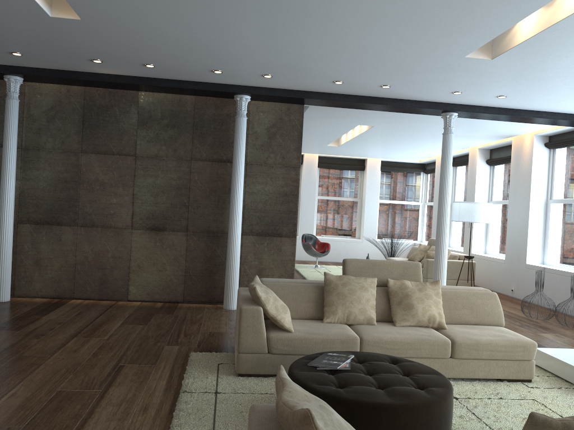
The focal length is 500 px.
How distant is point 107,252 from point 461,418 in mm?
5059

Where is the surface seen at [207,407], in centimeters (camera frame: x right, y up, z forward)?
(-53, -130, 334)

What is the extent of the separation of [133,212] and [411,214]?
9729 mm

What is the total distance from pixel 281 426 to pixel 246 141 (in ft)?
18.1

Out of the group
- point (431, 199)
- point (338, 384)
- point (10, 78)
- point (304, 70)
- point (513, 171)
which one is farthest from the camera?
point (431, 199)

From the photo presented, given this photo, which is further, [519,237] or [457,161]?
[457,161]

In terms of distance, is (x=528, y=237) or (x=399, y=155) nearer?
(x=528, y=237)

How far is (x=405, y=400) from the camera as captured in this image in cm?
277

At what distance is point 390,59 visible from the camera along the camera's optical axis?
16.8 feet

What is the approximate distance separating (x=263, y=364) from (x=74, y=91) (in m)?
4.79

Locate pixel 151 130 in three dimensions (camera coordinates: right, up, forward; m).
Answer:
(-1.87, 1.16, 6.85)

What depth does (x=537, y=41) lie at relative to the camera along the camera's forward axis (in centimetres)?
439

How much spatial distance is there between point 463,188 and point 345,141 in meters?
3.41

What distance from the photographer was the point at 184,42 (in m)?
4.96

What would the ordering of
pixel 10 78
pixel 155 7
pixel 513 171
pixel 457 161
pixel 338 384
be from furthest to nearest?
pixel 457 161 → pixel 513 171 → pixel 10 78 → pixel 155 7 → pixel 338 384

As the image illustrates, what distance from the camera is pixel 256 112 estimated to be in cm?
701

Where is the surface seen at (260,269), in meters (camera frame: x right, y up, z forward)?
(-0.37, -0.78, 7.05)

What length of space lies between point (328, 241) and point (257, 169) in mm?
7345

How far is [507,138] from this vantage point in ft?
32.2

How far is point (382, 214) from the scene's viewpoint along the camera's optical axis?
14556mm

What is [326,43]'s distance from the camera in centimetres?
475

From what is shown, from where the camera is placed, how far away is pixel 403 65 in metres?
5.31

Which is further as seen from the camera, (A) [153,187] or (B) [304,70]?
(A) [153,187]
